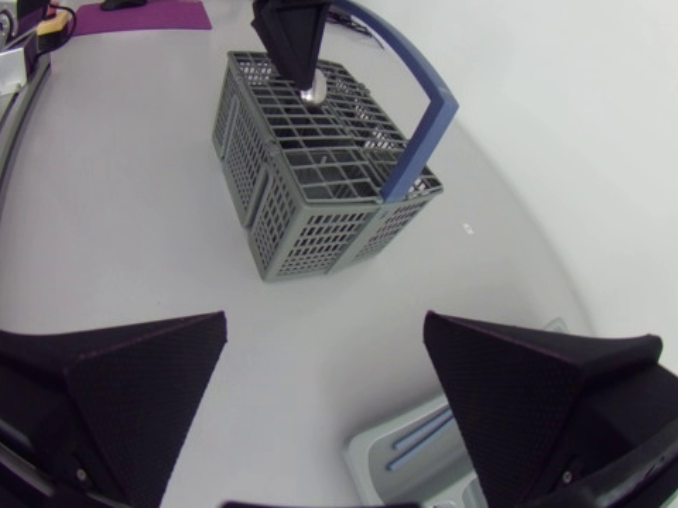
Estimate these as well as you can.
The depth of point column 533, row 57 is 21 in.
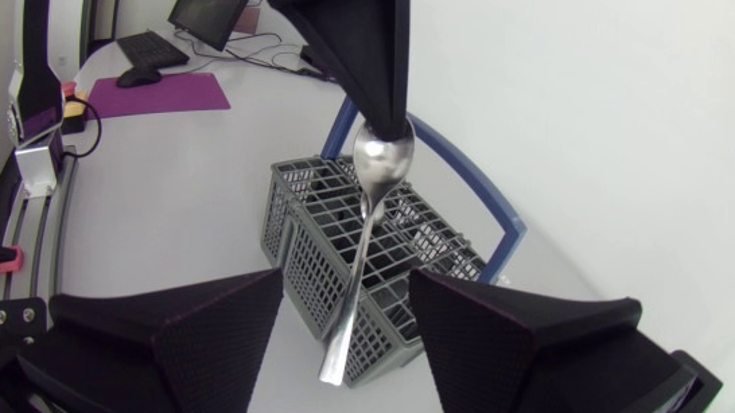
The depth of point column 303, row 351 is 11 in.
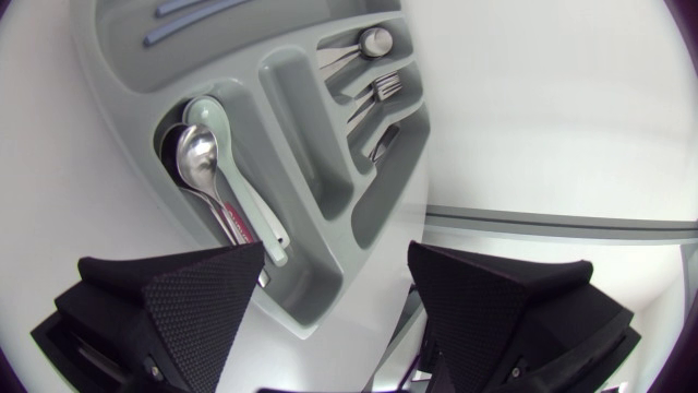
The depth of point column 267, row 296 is 6 in.
